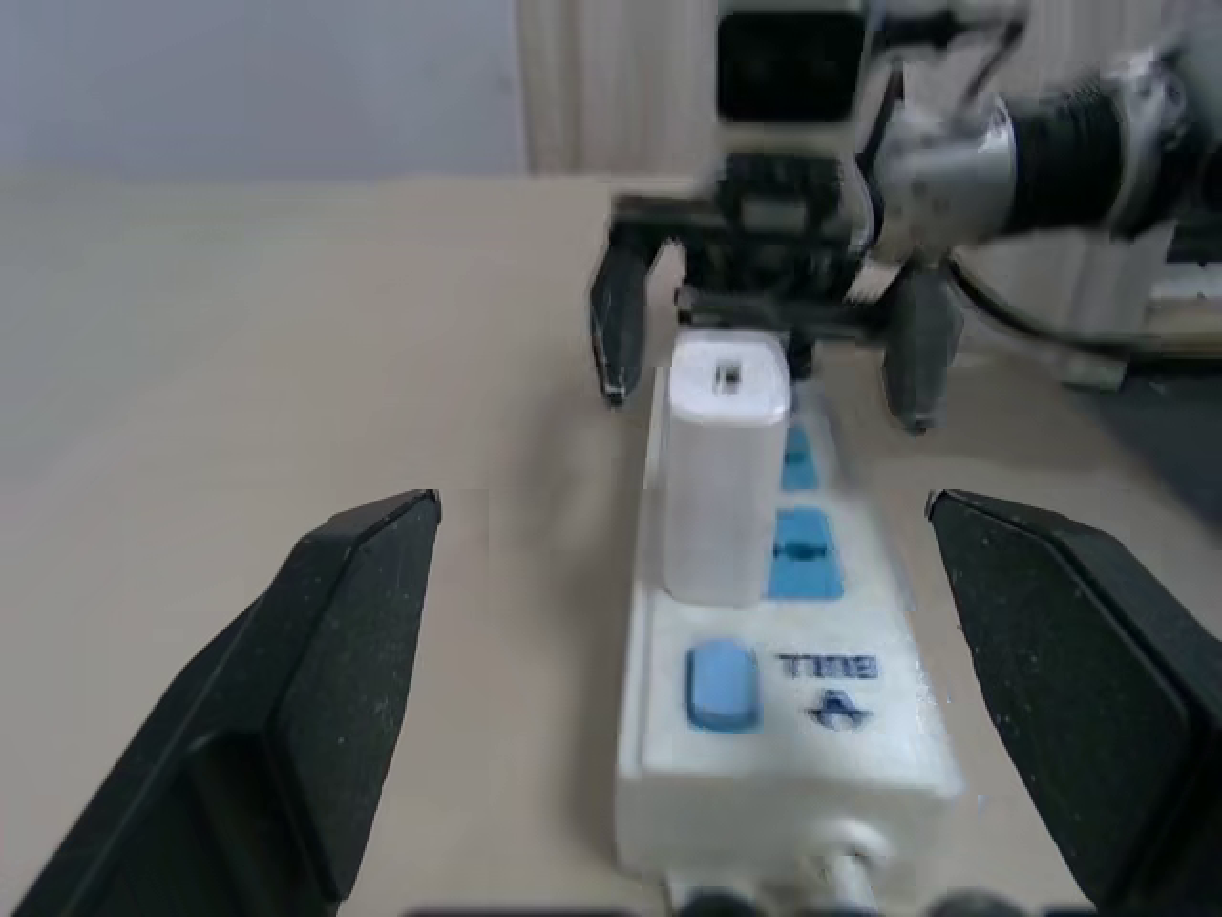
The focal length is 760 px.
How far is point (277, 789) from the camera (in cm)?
6.1
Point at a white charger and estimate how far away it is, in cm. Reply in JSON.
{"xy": [726, 465], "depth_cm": 14.8}
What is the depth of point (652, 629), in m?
0.162
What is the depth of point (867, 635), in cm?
16.0
